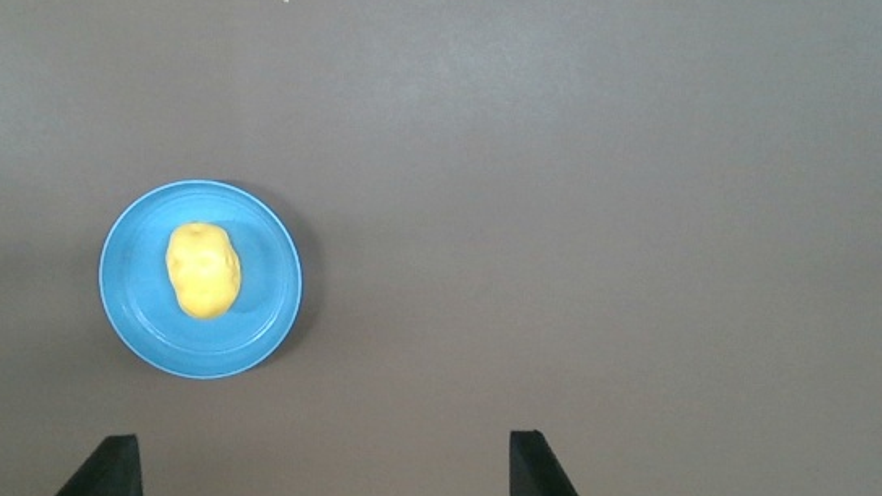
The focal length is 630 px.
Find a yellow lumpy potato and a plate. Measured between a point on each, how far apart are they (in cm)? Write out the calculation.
Yellow lumpy potato: pixel (203, 261), depth ≈ 58.1 cm
Plate: pixel (177, 342), depth ≈ 62.7 cm
Difference in the image plane ≈ 9.3 cm
Depth difference = 62.7 - 58.1 = 4.6 cm
Total distance = sqrt(difference in the image plane^2 + depth difference^2) = sqrt(9.3^2 + 4.6^2) = 10.4 cm
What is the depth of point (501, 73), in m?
0.604
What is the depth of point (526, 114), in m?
0.609
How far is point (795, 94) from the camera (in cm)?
60.4
